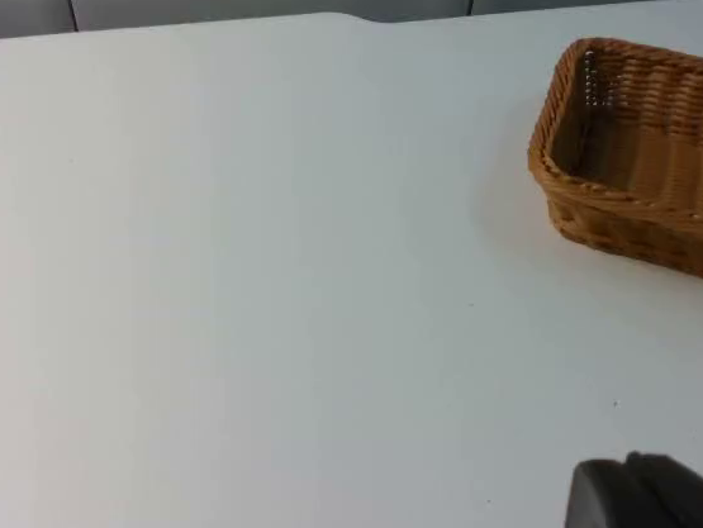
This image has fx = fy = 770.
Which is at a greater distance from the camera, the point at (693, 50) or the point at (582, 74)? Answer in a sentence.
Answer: I think the point at (693, 50).
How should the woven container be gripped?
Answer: Gently, by its rim.
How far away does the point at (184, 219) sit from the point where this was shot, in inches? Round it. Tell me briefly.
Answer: Approximately 22 in.
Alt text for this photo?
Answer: A brown woven basket sits near the edge of view on a mostly bare white surface.
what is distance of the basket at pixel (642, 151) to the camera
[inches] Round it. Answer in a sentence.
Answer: It's roughly 25 in from the lens.
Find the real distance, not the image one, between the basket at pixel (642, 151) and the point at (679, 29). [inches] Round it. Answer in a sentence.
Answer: I'd say 8 in.
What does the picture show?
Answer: A wrist camera view of a white tabletop with a brown woven basket at the right, grey panels along the top, and a dark gripper tip in the bottom right corner.
